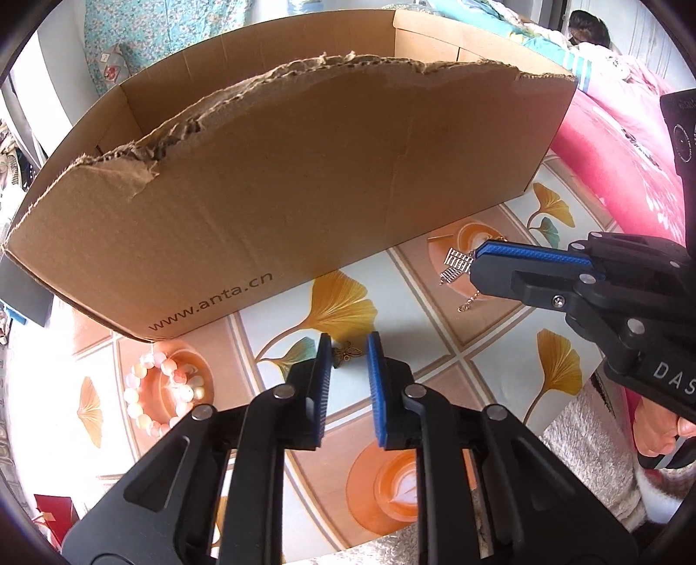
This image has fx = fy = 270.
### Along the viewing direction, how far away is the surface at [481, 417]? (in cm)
6.6 centimeters

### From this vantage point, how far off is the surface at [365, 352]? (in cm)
12.9 centimeters

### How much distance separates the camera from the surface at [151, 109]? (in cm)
16.8 centimeters

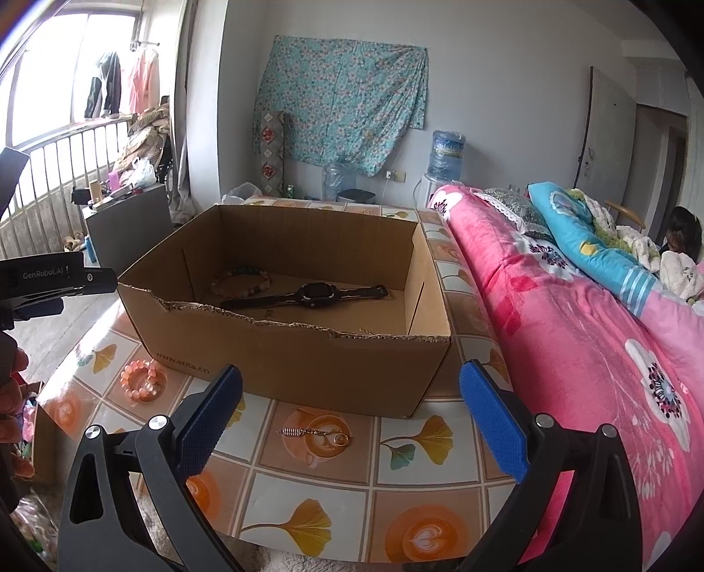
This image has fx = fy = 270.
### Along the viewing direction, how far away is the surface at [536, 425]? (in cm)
5.8 centimeters

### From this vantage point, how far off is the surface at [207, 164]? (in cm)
153.6 centimeters

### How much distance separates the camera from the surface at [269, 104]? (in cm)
173.2 centimeters

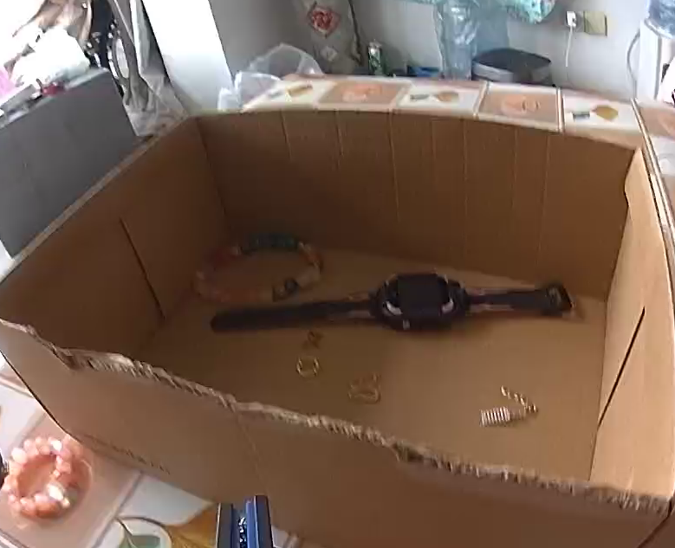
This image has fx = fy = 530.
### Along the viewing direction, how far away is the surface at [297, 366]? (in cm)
31.1 centimeters

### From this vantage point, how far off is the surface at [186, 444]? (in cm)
20.5 centimeters

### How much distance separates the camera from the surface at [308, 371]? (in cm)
30.9 centimeters

